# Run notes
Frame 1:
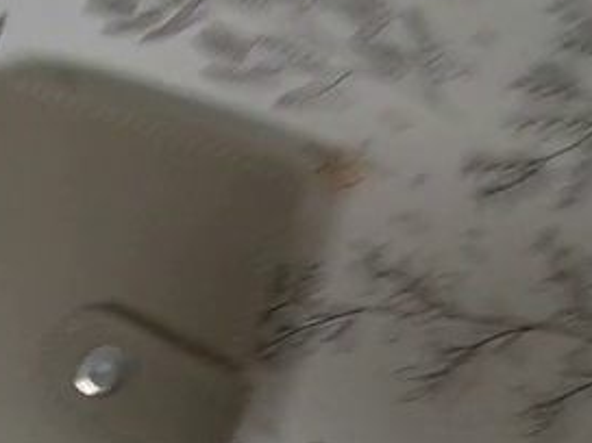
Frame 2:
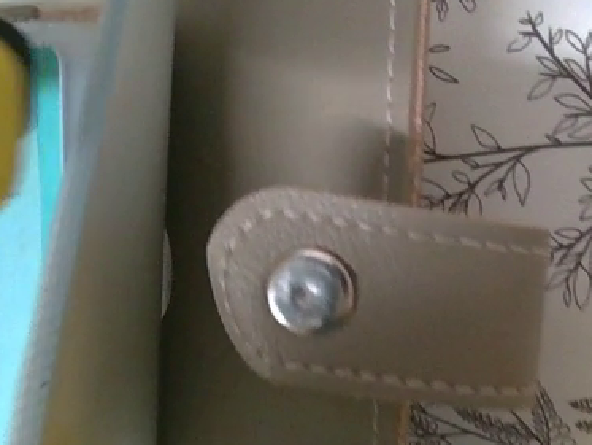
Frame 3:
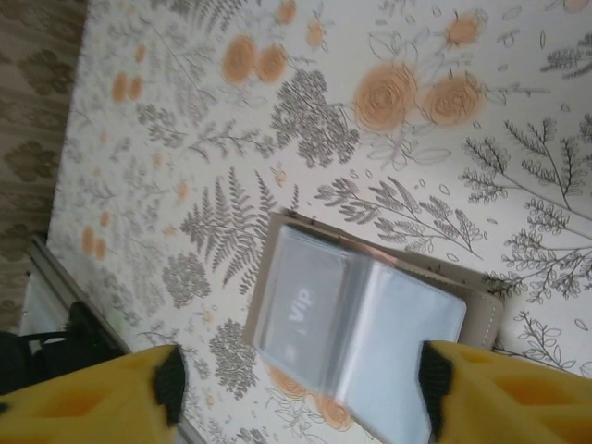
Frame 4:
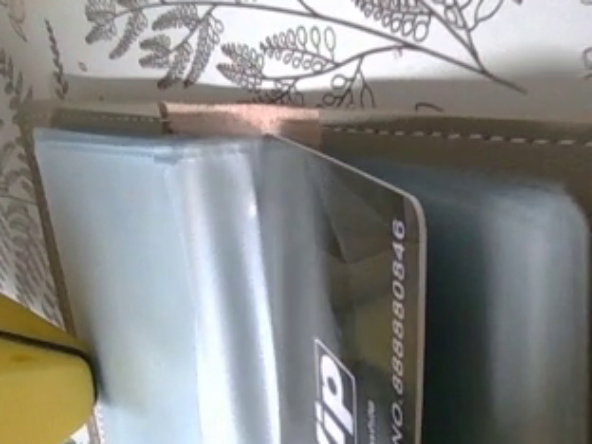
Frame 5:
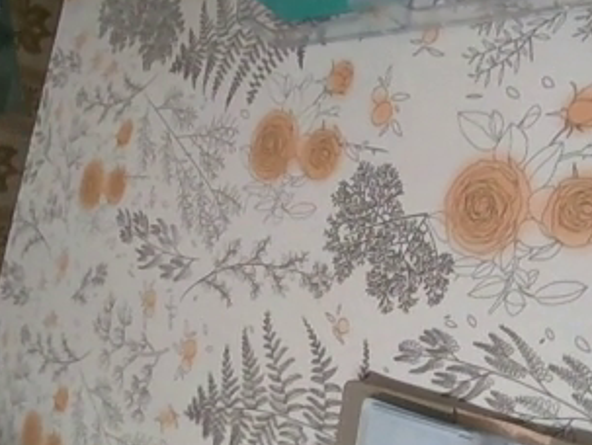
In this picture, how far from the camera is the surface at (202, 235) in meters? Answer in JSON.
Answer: {"result_m": 0.460}
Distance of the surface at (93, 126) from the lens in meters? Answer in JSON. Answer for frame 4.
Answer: {"result_m": 0.166}
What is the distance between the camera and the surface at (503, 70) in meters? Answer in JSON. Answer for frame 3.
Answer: {"result_m": 0.181}
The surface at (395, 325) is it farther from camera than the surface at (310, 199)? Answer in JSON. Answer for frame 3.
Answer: {"result": false}
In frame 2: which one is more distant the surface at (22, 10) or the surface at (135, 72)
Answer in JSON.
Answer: {"result": "surface at (22, 10)"}
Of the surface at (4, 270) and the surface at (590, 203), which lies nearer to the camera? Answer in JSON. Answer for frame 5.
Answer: {"result": "surface at (590, 203)"}
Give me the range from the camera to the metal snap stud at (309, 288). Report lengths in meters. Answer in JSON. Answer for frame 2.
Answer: {"result_m": 0.067}
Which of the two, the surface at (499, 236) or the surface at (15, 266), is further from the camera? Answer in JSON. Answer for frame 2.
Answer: {"result": "surface at (15, 266)"}
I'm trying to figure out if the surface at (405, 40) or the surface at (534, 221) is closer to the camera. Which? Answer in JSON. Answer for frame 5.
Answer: {"result": "surface at (534, 221)"}
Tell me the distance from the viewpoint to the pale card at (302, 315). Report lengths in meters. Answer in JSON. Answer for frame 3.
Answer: {"result_m": 0.240}
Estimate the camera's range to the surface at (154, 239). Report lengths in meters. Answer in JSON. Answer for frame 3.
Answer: {"result_m": 0.377}
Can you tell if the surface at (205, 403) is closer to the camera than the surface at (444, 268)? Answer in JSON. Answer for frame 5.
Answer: {"result": false}
